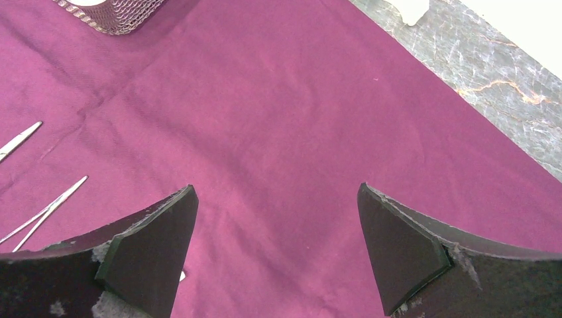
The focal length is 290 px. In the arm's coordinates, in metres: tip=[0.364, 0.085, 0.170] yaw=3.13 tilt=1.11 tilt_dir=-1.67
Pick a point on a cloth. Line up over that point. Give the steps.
Cloth: pixel (260, 101)
Going straight down, the gripper lands at: (254, 208)
Offset right in the image ~ 0.006 m
Offset up in the image ~ 0.119 m
Image right, in the arm's axes = (cos(yaw), sin(yaw)) = (cos(3.13), sin(3.13)) = (-1.000, 0.012)
Image up, in the arm's axes = (-sin(yaw), cos(yaw)) = (-0.012, -1.000)
Move = offset right * image right + offset up * image up = 0.006 * (-1.000, 0.012) + 0.119 * (-0.012, -1.000) = (-0.007, -0.119) m
New position = tip + move = (0.364, 0.085) + (-0.007, -0.119) = (0.357, -0.034) m
Distance to move = sqrt((-0.007)**2 + (-0.119)**2) = 0.119 m
Lined up already (within 0.02 m)? 0.119 >= 0.02, so no
